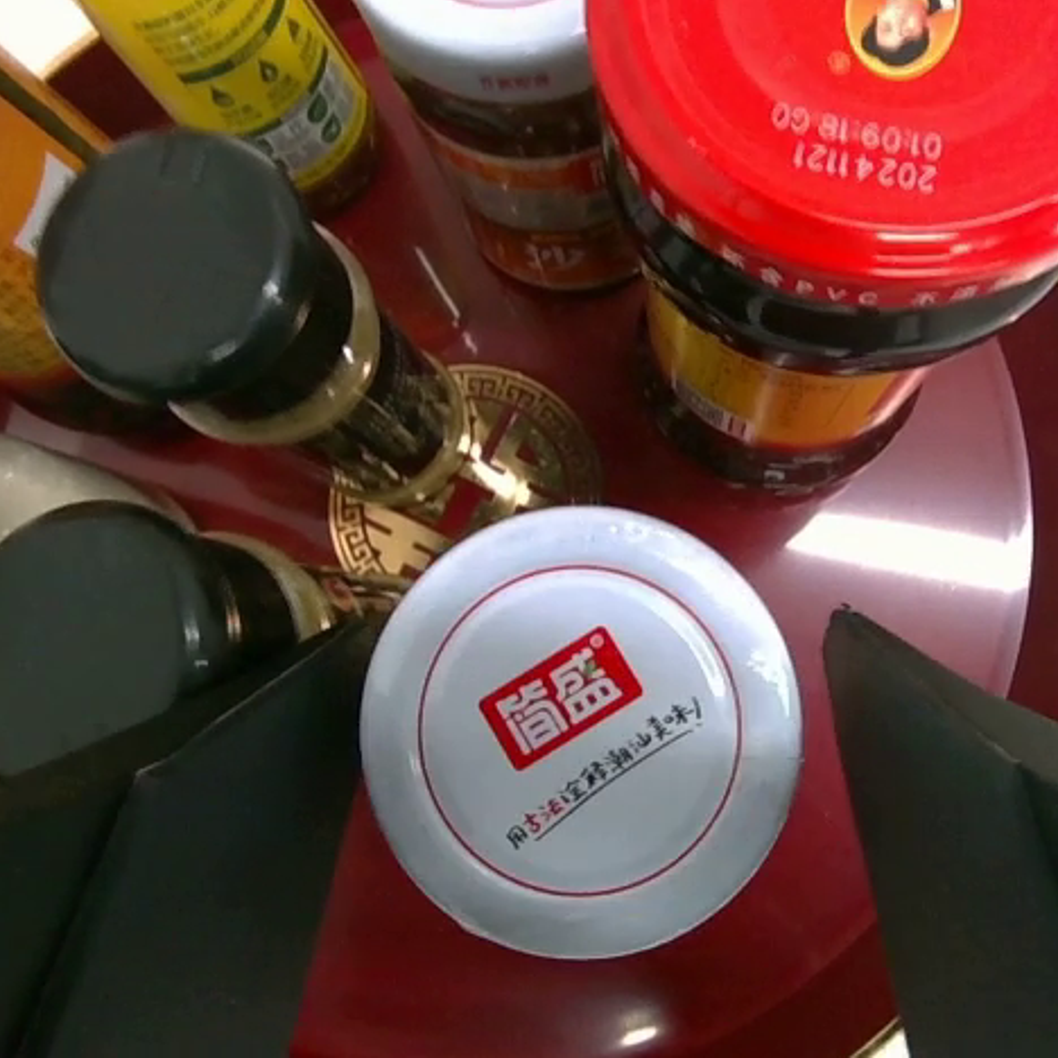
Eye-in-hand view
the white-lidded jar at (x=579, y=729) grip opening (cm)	5.9
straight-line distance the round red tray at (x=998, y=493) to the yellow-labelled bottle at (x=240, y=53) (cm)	19.5
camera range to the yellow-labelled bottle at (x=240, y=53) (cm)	17.8
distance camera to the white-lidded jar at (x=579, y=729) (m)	0.119
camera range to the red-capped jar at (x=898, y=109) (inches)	3.5
